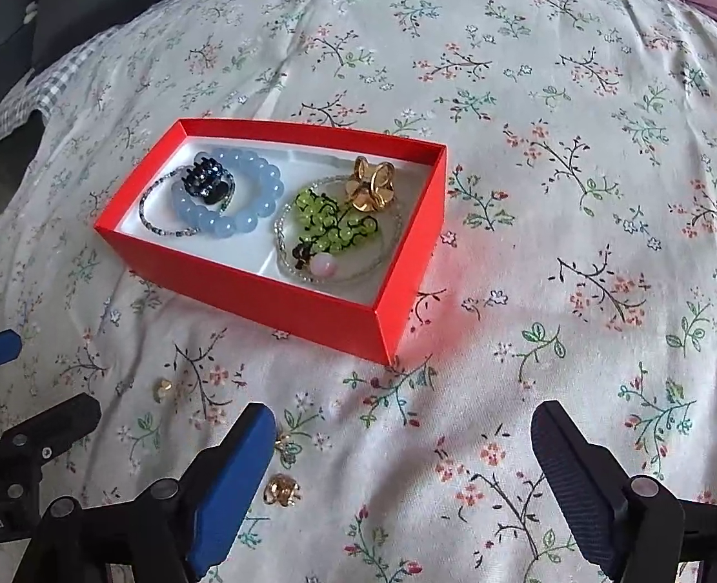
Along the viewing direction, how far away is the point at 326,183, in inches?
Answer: Estimated at 7.8 in.
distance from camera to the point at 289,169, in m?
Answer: Somewhere near 0.207 m.
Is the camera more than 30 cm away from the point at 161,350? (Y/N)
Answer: N
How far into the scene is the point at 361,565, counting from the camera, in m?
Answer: The depth is 0.143 m.
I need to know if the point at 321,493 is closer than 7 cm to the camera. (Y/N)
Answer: N
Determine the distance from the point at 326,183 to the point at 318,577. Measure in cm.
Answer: Roughly 18.9 cm in a straight line.
